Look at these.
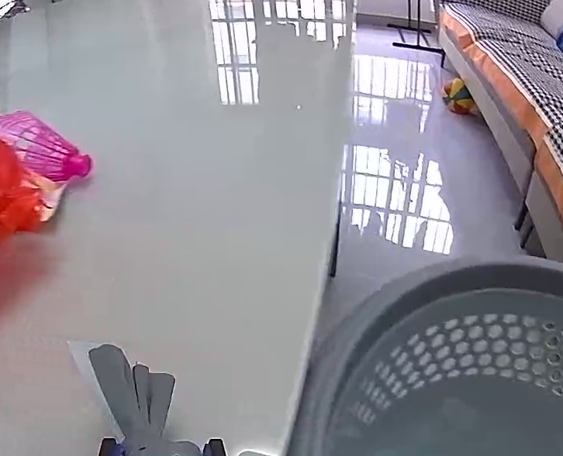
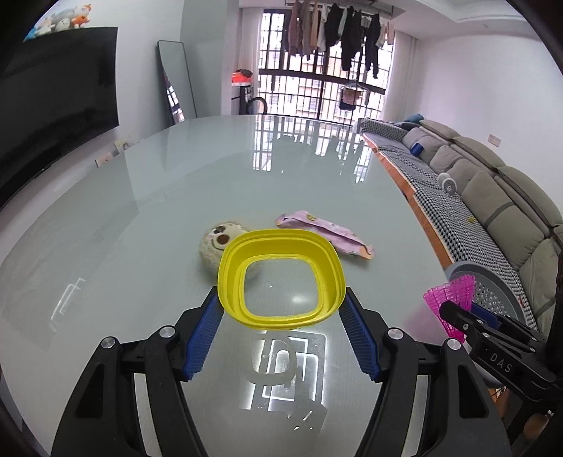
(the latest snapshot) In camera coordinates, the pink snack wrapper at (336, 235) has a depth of 264 mm.
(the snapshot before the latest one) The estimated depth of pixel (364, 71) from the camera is 2560 mm.
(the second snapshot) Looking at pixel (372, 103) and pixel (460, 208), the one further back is pixel (372, 103).
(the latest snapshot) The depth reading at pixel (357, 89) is 2527 mm.
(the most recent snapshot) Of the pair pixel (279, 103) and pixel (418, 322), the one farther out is pixel (279, 103).
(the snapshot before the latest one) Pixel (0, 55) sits 608 mm from the camera.
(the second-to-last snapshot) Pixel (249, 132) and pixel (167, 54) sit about 223 mm from each other.
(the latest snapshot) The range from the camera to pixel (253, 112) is 2896 mm.
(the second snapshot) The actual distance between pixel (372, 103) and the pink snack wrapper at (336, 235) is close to 3959 mm.
